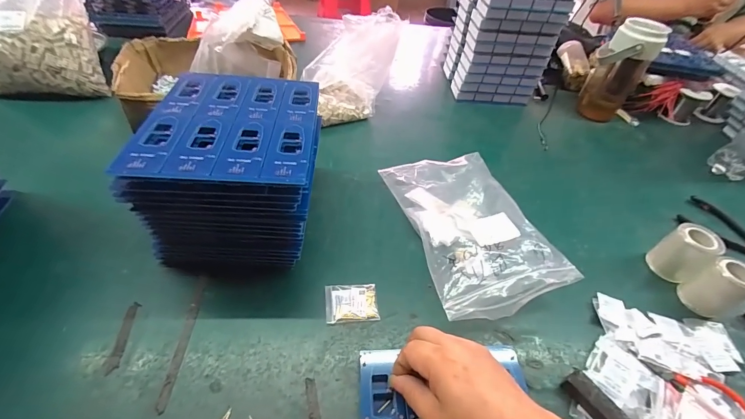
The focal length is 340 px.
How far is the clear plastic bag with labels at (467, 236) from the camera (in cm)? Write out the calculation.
Edges: (431, 160), (506, 316)
Real size ≈ 22.9 cm
Size in pixels = √((506 - 431)² + (316 - 160)²) = 173 px
Distance from the camera = focal length · real size / size in pixels = 340 · 22.9 / 173 = 45.0 cm
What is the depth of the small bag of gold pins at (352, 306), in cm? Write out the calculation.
Edges: (325, 304), (377, 304)
Real size ≈ 6.0 cm
Size in pixels = 377 - 325 = 52 px
Distance from the camera = focal length · real size / size in pixels = 340 · 6.0 / 52 = 39.2 cm
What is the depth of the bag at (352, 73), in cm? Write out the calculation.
Edges: (382, 8), (337, 124)
Real size ≈ 22.9 cm
Size in pixels = √((382 - 337)² + (124 - 8)²) = 124 px
Distance from the camera = focal length · real size / size in pixels = 340 · 22.9 / 124 = 62.8 cm
